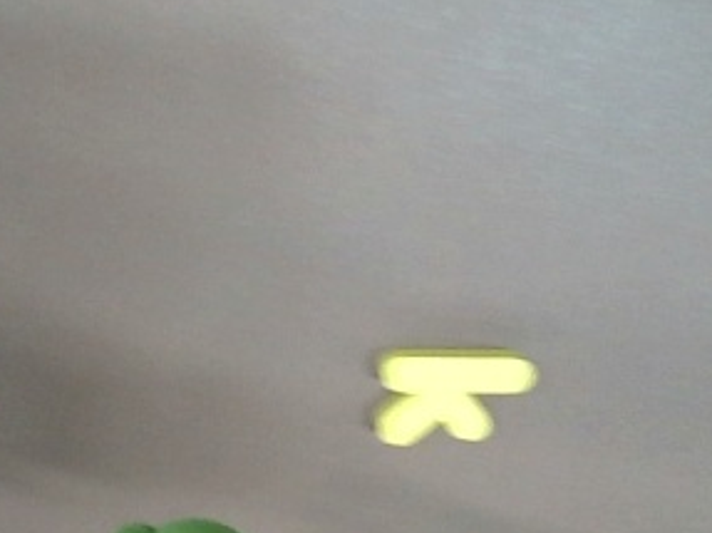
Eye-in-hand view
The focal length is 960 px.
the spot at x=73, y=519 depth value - 230 millimeters
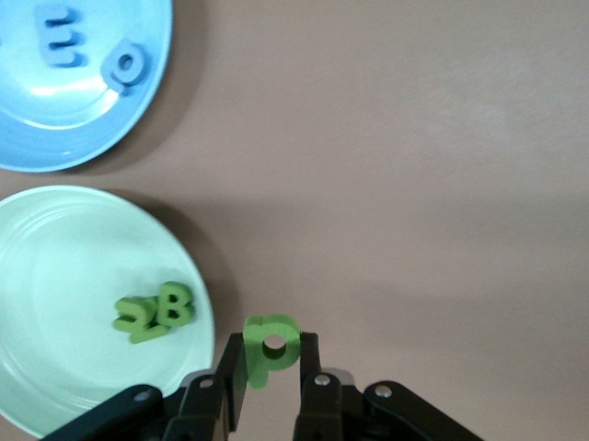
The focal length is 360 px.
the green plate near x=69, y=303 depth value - 272 millimeters
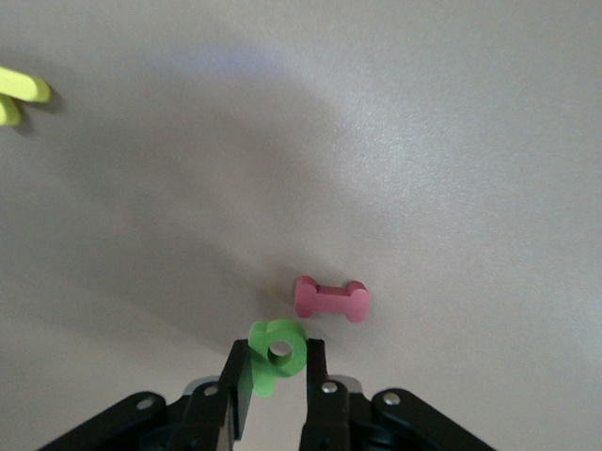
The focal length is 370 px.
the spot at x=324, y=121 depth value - 146 millimeters
